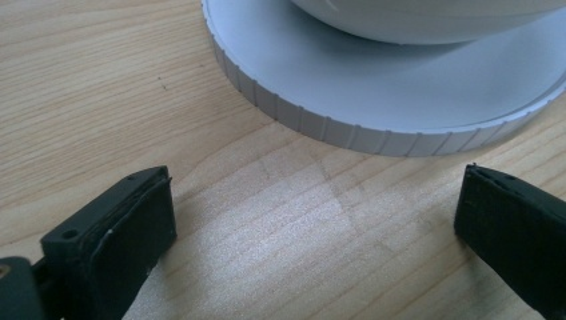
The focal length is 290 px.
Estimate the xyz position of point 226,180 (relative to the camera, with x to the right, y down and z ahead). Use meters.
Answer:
(-0.025, 0.009, 0.128)

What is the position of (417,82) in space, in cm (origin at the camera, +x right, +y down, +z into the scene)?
(6.3, -3.7, 13.6)

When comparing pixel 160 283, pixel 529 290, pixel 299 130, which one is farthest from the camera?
pixel 299 130

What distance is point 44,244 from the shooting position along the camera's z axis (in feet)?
0.18

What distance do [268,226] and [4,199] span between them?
0.12 metres

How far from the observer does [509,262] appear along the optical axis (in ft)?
0.25

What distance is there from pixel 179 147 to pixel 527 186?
12.9 cm

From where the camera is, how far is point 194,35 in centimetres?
17.0

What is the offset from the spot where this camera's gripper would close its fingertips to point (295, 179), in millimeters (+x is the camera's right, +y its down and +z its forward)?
(-4, 1, 16)

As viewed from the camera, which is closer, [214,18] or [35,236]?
[35,236]

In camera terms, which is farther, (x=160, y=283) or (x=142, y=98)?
(x=142, y=98)

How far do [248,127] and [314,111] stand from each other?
0.115ft

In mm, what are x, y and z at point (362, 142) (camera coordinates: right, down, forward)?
(35, -8, 129)

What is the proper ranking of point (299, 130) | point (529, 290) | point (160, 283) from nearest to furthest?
point (529, 290)
point (160, 283)
point (299, 130)

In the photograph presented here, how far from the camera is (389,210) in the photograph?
4.84 inches

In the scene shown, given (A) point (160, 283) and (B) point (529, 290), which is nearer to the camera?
(B) point (529, 290)

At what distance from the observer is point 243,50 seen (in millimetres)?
142

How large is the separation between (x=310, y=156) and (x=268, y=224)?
0.04 meters

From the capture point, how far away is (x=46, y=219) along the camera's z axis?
12.0cm

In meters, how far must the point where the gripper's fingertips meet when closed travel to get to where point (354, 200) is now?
0.03

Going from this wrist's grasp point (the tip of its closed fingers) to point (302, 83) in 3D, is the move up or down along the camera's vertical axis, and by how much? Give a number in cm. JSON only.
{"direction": "up", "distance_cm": 4.3}

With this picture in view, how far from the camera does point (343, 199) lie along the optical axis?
0.410ft

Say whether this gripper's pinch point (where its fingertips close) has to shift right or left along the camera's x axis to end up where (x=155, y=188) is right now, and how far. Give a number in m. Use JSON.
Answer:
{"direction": "left", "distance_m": 0.044}

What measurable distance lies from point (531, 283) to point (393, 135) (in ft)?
0.22

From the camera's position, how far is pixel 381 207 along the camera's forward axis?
123 mm

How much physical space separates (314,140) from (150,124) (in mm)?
81

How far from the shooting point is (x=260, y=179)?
0.423ft
